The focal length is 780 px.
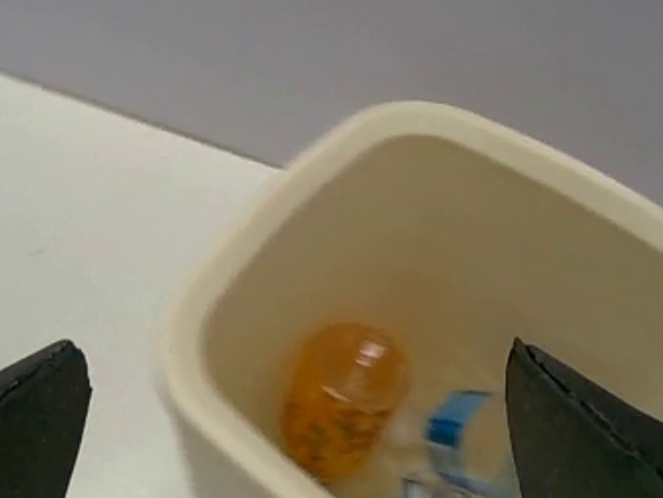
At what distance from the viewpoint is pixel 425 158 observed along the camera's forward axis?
0.371m

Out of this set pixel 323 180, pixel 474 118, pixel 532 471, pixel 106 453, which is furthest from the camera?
pixel 106 453

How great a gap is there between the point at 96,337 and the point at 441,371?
26.0cm

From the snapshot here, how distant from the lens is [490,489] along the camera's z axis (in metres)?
0.402

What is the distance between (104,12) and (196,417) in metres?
0.477

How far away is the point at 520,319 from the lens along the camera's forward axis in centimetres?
41.8

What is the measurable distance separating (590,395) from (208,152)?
2.027 feet

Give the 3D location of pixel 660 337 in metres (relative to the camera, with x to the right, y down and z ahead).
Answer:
(0.149, 0.040, 0.352)

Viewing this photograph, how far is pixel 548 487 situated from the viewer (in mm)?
122

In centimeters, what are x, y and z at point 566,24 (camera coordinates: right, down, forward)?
(15.2, -14.4, 50.8)

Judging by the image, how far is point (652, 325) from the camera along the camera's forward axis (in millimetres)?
355

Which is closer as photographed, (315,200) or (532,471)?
(532,471)

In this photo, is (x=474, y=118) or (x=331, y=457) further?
(x=331, y=457)

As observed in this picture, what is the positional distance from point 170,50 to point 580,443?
595mm

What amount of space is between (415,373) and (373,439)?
55 millimetres

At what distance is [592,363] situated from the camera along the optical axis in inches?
15.71

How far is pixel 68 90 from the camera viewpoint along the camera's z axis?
28.54 inches

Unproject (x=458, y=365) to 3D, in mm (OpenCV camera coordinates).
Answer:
(77, 70, 468)

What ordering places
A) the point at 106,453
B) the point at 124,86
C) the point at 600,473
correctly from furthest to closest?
the point at 124,86 > the point at 106,453 > the point at 600,473

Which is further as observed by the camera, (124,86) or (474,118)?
(124,86)

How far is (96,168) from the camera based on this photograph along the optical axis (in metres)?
0.679

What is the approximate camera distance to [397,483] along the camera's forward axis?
49.0 centimetres

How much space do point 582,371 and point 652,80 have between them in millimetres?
220
